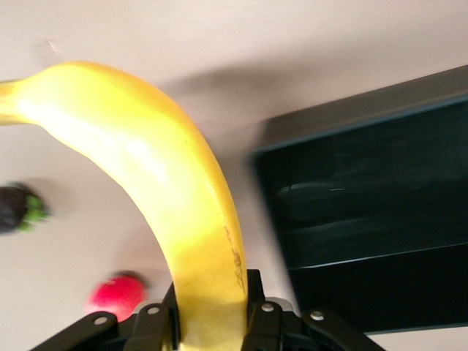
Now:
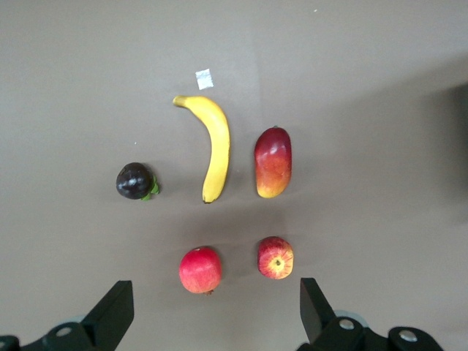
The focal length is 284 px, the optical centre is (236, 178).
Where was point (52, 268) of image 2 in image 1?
out of view
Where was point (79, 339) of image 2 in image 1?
on the gripper
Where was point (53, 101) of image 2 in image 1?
out of view
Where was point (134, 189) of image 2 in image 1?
out of view
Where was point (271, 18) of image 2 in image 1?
out of view
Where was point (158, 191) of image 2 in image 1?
[49, 215]
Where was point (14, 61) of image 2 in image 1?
out of view
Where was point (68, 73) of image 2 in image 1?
out of view
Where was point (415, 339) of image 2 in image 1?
on the gripper
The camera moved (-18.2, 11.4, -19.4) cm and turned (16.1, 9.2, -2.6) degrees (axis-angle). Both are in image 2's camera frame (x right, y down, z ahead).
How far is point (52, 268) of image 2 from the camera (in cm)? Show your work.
Match in image 1: out of view, so can't triangulate
Depth ≈ 53.8 cm
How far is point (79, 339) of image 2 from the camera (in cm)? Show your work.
Match in image 1: it moves with the camera, so can't triangulate
Depth ≈ 9.8 cm
